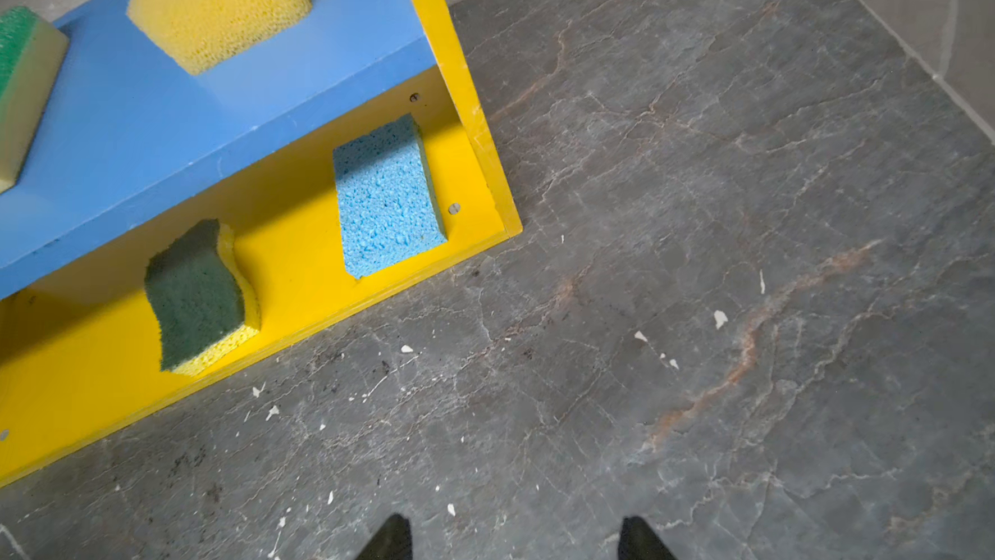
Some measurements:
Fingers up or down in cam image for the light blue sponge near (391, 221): Up.
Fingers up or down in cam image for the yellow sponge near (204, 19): Up.
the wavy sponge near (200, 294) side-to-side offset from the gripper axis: Left: 24.3 cm.
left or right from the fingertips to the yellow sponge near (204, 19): Left.
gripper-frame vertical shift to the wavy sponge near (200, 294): Down: 2.5 cm.
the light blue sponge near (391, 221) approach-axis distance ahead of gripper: 21.5 cm.
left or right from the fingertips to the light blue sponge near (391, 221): Left.
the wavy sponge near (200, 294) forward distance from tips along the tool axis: 19.7 cm.
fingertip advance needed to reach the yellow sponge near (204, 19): 13.9 cm.
